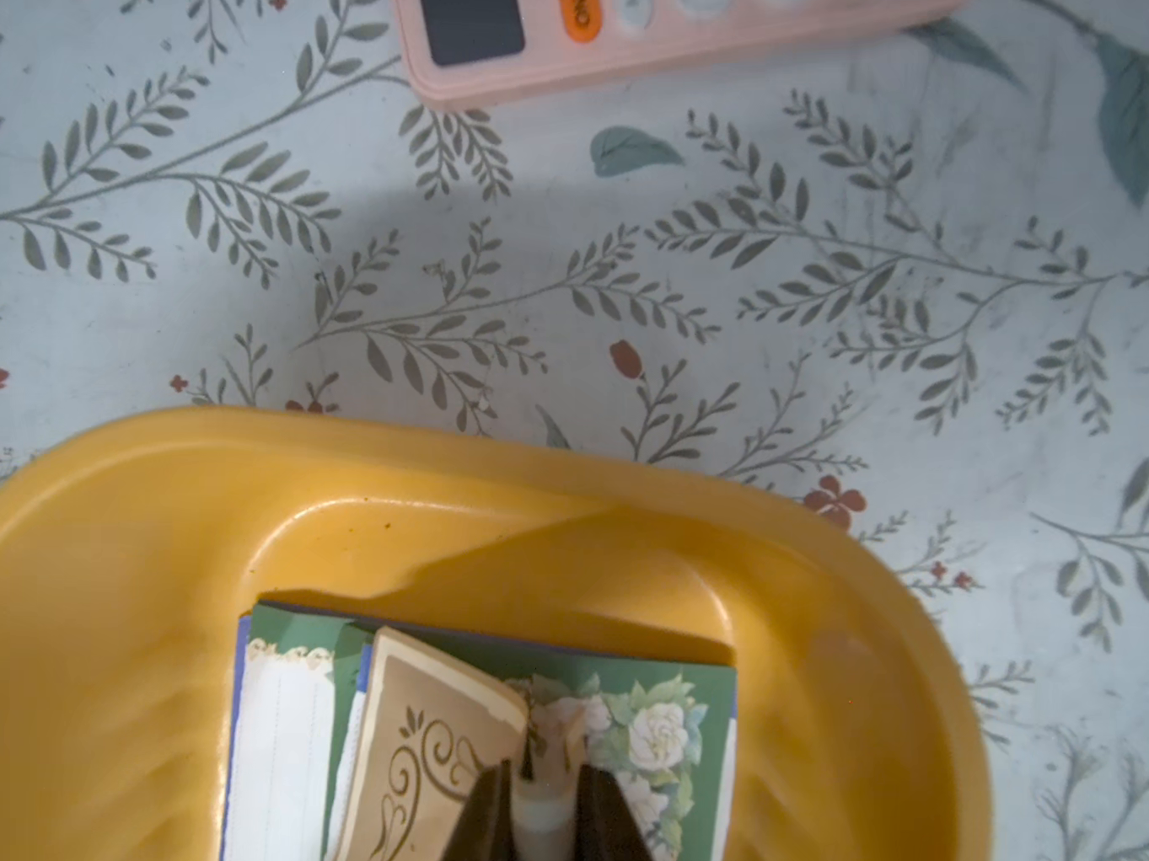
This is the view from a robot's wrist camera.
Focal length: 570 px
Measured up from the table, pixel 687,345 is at 0 centimetres.
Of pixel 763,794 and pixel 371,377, pixel 371,377 is lower.
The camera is 15 centimetres above the table.
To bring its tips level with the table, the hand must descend 6 centimetres.
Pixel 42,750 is 5 centimetres above the table.
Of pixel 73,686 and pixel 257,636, pixel 73,686 is higher.
